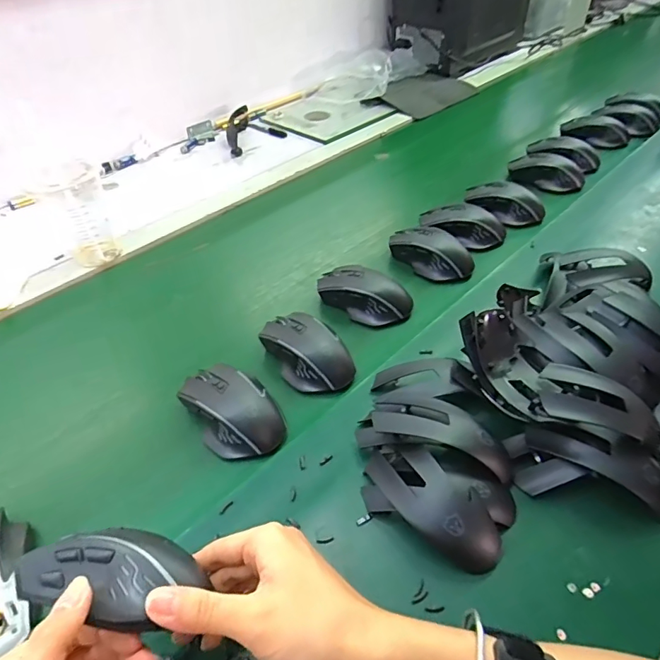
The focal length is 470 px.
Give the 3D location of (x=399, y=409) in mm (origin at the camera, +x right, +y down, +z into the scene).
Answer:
(60, 69, 406)

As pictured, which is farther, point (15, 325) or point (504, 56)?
point (504, 56)

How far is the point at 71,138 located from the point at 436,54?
836 millimetres

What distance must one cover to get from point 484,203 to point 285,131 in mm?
473

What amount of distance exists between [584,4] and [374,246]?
1.202 metres

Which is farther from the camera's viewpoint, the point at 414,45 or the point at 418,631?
the point at 414,45

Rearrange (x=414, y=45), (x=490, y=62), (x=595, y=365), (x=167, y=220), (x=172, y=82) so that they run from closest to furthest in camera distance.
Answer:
(x=595, y=365), (x=167, y=220), (x=172, y=82), (x=414, y=45), (x=490, y=62)

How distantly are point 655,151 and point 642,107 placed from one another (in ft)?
0.465

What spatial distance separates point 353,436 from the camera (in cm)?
43.0

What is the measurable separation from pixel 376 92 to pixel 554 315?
73.5cm

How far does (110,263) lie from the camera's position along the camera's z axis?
25.87 inches

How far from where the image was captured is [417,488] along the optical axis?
36.2 cm

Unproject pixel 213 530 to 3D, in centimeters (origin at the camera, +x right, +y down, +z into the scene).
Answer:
(-9.4, 16.1, 37.8)

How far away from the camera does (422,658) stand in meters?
0.244

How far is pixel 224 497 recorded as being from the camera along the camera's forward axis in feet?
1.317

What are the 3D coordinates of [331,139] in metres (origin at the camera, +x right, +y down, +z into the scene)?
(0.002, -0.369, 0.911)

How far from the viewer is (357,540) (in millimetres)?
367

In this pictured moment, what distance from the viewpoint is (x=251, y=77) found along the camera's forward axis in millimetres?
1016

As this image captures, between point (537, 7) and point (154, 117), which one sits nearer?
point (154, 117)

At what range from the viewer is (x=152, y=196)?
0.805 metres

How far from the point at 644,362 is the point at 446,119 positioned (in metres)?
0.799

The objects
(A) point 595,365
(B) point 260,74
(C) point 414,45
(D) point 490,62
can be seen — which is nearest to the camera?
(A) point 595,365

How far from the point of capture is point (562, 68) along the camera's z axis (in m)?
1.344
